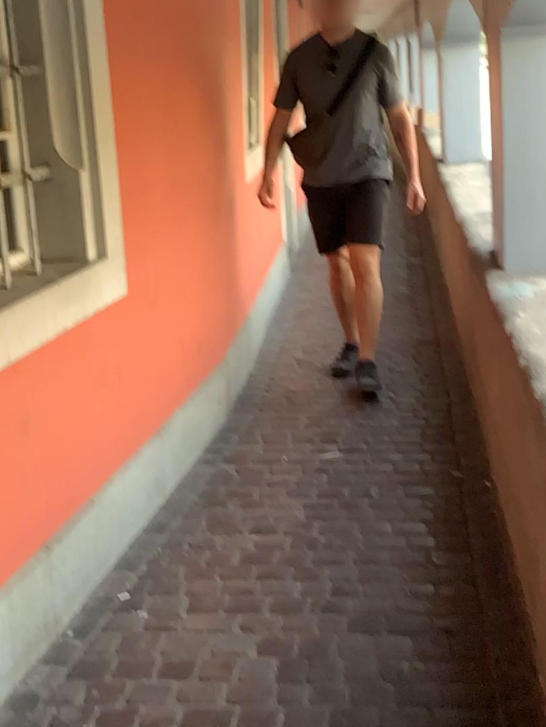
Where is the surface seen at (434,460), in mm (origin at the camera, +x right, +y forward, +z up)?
(563, 3791, -339)

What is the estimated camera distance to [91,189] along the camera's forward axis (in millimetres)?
3023

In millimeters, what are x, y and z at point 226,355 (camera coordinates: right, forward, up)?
(-191, 4500, 36)

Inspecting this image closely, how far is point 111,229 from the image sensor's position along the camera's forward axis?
120 inches

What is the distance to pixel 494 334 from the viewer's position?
3354 mm

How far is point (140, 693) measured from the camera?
8.31 feet

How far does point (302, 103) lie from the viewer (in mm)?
4402

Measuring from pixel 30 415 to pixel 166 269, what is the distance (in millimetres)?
1076

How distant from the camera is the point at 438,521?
331 cm

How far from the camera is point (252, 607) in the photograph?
287cm

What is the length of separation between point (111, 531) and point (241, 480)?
0.65m

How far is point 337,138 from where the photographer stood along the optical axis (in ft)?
14.5

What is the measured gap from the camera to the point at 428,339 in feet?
16.1

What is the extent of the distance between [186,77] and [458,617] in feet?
6.81

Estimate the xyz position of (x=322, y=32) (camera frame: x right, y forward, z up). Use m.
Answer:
(0.20, 4.34, 1.36)
